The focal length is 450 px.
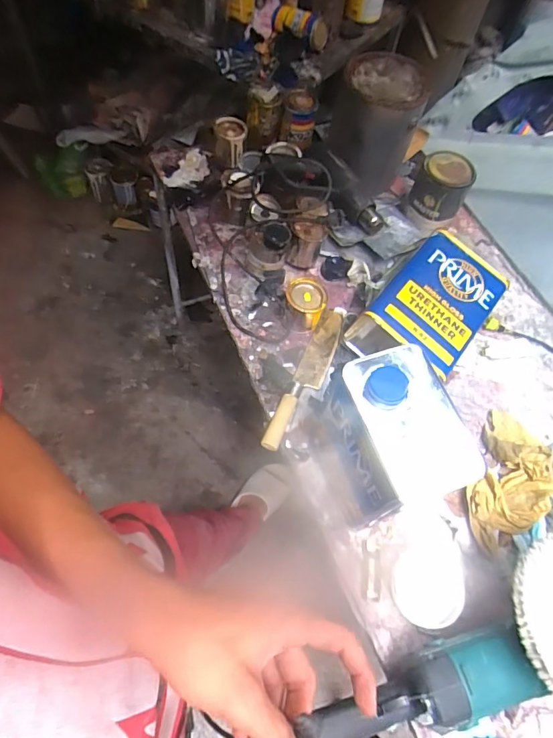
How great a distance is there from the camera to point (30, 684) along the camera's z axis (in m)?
0.26

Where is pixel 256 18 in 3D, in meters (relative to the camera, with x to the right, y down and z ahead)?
(-0.052, -0.930, 1.196)

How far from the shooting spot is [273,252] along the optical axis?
2.707 feet

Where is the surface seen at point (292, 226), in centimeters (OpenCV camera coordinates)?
(2.9, -26.8, 84.4)

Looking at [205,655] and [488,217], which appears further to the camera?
[488,217]

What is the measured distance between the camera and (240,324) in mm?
826

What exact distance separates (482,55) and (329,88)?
0.56 meters

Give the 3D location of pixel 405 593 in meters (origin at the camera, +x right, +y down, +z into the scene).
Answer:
(0.180, 0.314, 0.630)

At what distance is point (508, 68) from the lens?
52.25 inches

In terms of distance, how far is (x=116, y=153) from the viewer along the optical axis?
1831 mm

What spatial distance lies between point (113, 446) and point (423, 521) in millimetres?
1006

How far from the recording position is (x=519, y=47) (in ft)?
4.33

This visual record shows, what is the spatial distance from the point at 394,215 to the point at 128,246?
124.9 cm

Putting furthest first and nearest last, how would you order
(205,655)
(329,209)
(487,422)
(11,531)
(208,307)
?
(208,307)
(329,209)
(487,422)
(11,531)
(205,655)

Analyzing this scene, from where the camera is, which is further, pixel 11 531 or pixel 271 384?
pixel 271 384

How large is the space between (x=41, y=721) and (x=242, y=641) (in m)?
0.13

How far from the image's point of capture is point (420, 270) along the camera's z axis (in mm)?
746

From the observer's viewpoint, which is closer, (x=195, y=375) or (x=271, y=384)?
(x=271, y=384)

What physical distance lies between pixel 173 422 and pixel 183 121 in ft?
3.82

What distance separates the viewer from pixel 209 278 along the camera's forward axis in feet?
2.82

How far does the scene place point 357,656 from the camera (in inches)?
11.15

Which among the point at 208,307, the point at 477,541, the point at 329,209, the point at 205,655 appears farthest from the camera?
the point at 208,307

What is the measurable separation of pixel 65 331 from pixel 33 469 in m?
1.49
